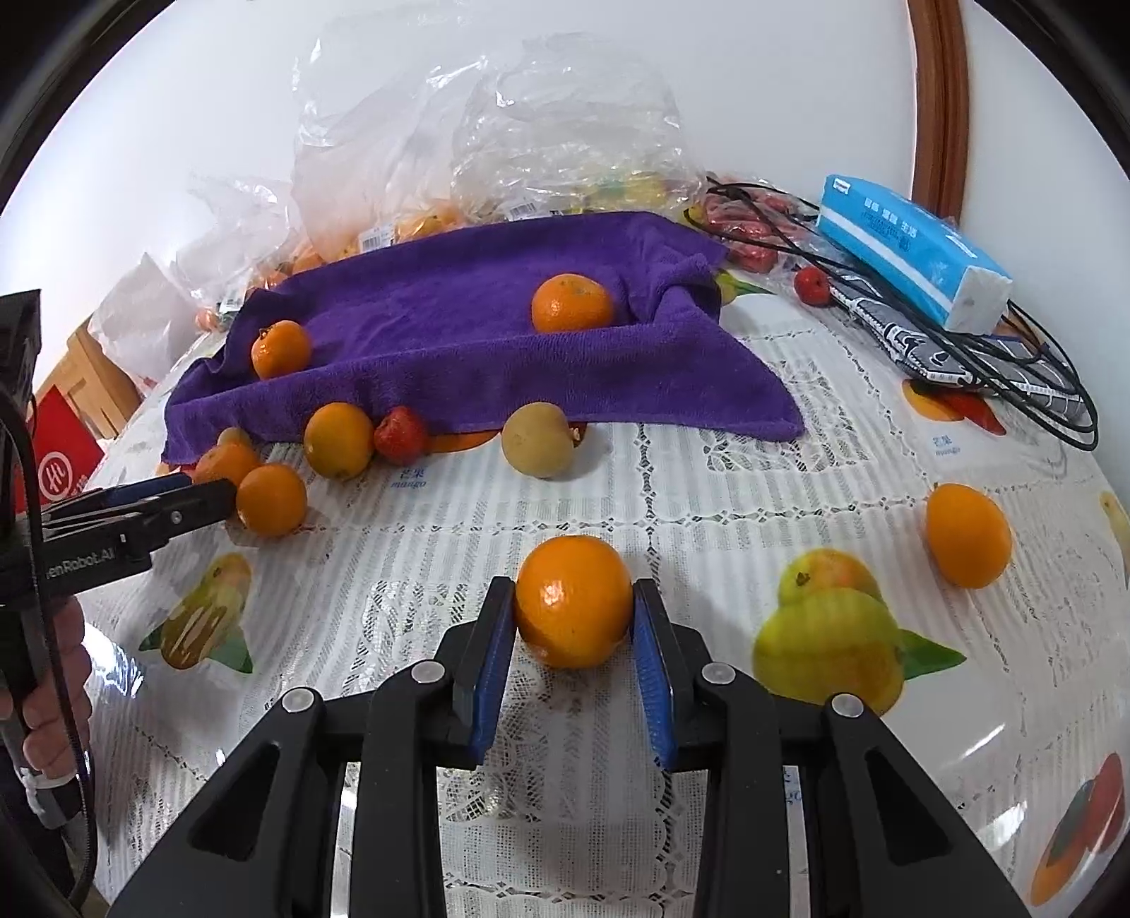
- Which is more compact in actual size, the smoother orange at [574, 585] or the red fruit at [402, 435]?
A) the red fruit B) the smoother orange
- A
- If the robot picked up the yellow-green fruit at [833, 642] and carried it to the purple towel at [425, 326], would that object end up farther from the camera or closer to it than where it started?
A) closer B) farther
- B
- Keeping the smoother orange at [574, 585] where it is, which way must the yellow-green fruit at [833, 642] be moved to reach it, right or left?
A) right B) left
- B
